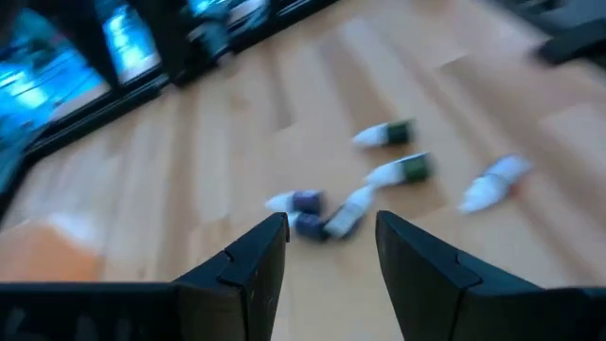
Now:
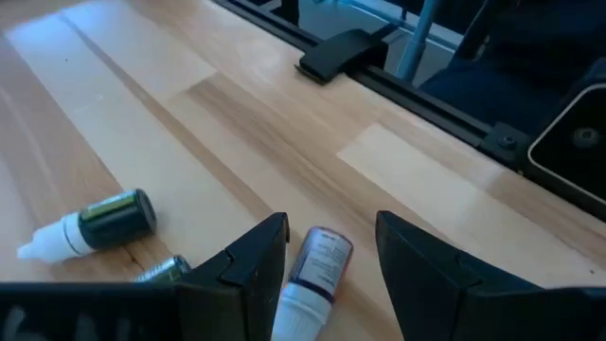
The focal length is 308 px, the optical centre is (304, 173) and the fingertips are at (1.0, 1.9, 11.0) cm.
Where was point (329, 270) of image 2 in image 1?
[505, 183]
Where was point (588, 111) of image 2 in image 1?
out of view
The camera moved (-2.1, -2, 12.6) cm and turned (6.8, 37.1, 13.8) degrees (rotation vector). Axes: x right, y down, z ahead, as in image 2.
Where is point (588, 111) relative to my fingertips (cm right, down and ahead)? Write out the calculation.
Same point in image 1: out of view, so can't triangulate
Estimated depth ~ 11.5 cm
Right of the camera = (x - centre x) * depth / focal length = (588 - 304) * 11.5 / 308 = 10.6 cm
Down from the camera = (y - centre y) * depth / focal length = (111 - 173) * 11.5 / 308 = -2.3 cm
Offset = (right, down, depth) - fingertips = (10.6, -2.3, 11.5) - (1.0, 1.9, 11.0) = (9.6, -4.2, 0.5) cm
Between the fingers? no
